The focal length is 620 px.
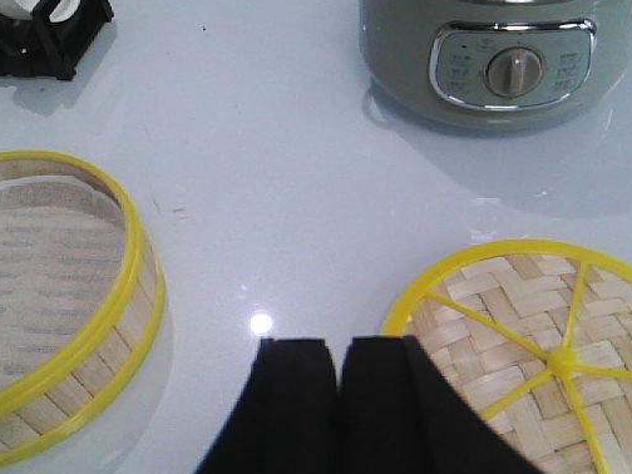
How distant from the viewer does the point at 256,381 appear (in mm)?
101

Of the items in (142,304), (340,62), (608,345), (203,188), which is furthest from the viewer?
(340,62)

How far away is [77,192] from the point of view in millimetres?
479

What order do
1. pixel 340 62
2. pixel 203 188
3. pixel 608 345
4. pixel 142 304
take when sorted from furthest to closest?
pixel 340 62 > pixel 203 188 > pixel 142 304 > pixel 608 345

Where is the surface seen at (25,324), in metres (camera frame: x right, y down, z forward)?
(-0.193, 0.058, 0.421)

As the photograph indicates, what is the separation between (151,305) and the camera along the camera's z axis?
43.1 cm

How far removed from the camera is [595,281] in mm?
412

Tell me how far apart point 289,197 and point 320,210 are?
0.031 meters

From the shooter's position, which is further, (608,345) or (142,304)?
(142,304)

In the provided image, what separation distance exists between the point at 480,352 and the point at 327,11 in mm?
450

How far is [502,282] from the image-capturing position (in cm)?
41.5

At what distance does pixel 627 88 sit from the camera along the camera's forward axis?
0.563m

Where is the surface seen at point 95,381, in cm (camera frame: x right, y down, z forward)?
(-13.7, 9.0, 39.3)

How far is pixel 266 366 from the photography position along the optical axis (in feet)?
0.348

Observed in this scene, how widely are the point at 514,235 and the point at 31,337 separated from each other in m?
0.349

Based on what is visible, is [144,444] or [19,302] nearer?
[144,444]

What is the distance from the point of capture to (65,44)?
0.628 meters

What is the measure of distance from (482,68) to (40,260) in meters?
0.353

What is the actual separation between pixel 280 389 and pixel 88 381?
0.325m

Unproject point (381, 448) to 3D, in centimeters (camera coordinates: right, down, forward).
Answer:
(0.9, 2.9, 8.6)

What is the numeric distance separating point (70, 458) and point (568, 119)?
1.545ft

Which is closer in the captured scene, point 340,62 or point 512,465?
point 512,465

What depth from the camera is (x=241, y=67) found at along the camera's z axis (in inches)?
24.79
